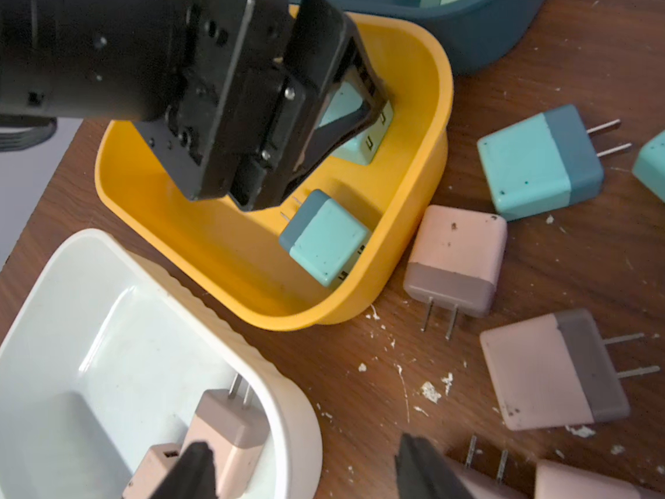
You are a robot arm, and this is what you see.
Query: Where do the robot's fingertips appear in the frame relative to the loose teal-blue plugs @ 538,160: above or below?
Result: below
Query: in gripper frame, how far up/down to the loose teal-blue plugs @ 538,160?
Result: 3.5 centimeters up
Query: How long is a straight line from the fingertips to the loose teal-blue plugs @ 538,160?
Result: 17.9 centimeters
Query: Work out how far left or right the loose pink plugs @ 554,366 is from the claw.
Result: 10.9 centimeters right
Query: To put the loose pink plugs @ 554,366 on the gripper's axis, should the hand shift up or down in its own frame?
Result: down
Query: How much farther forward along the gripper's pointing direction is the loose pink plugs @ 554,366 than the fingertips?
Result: 6.4 centimeters
